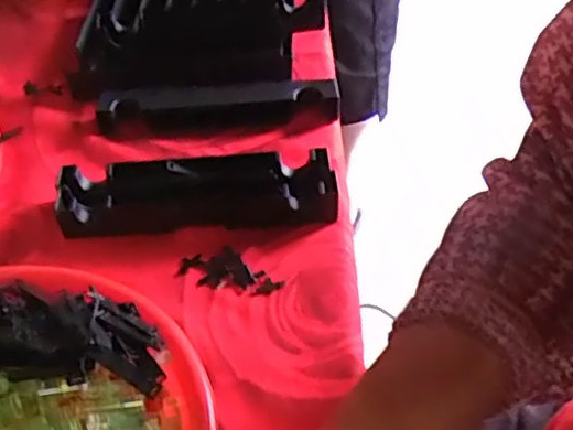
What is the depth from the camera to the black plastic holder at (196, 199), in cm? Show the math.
Edges: (56, 201), (338, 189)
Physical size parallel to the image plane ≈ 19.9 cm
Apparent size = √((338 - 56)² + (201 - 189)²) = 282 px
Focal length ≈ 710 px
Depth = focal length × physical size / apparent size = 710 × 19.9 / 282 = 50.1 cm
